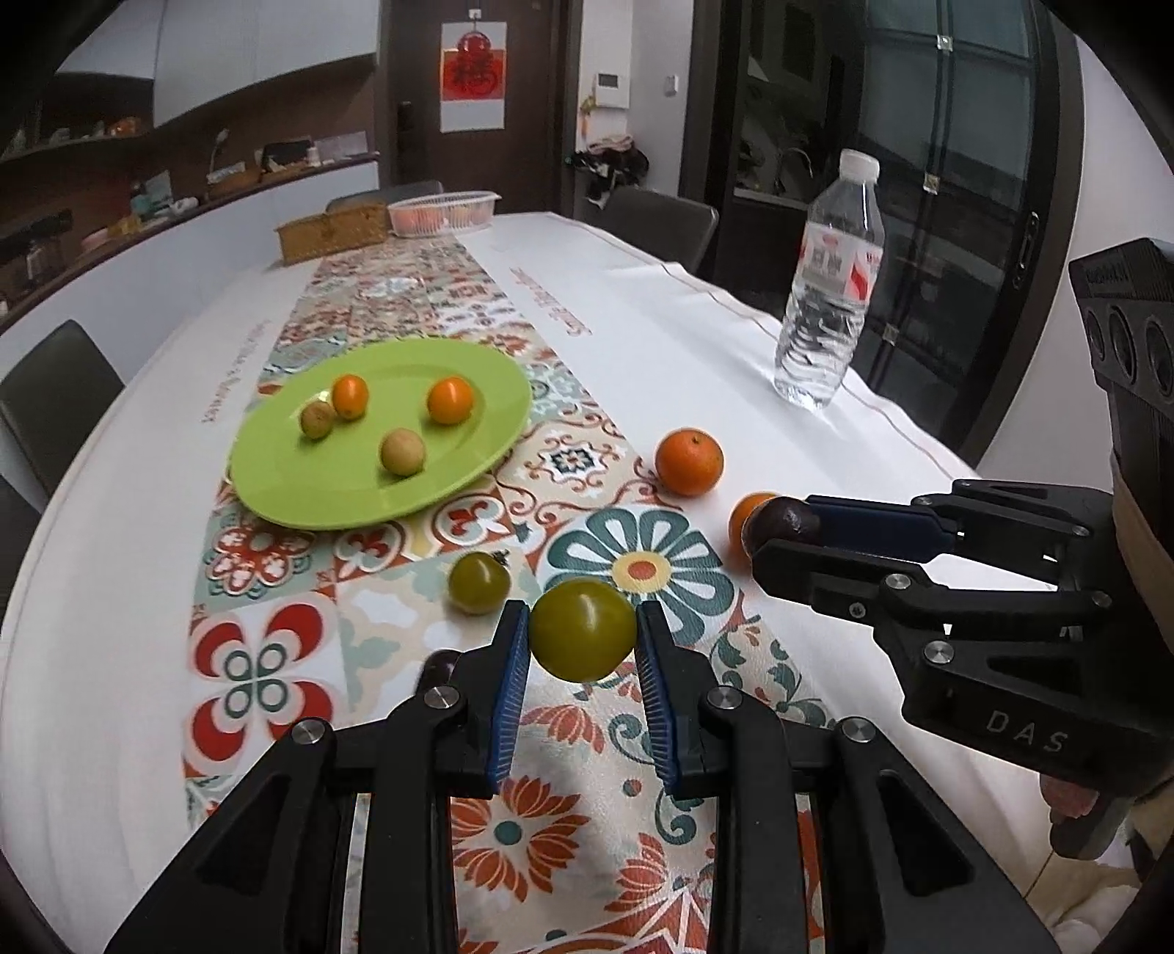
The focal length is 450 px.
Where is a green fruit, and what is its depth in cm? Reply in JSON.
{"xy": [580, 624], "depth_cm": 11.0}
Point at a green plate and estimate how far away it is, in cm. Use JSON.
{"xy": [299, 481], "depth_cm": 24.3}
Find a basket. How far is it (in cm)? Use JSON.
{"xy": [446, 213], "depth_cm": 80.7}
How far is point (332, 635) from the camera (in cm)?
17.9
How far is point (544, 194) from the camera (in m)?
2.03
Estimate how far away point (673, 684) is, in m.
0.09
